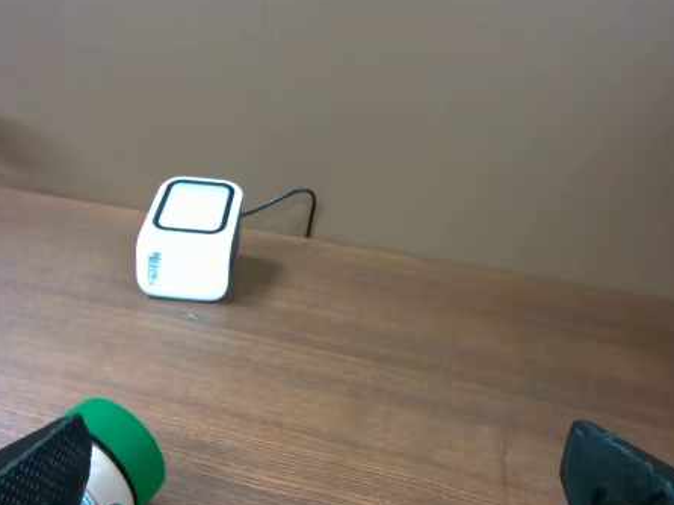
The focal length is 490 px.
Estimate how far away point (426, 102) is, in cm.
54.7
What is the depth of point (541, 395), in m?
0.403
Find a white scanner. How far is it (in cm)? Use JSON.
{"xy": [188, 241], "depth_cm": 46.5}
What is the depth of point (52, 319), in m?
0.429
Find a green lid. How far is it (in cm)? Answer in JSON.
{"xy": [117, 430], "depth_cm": 24.6}
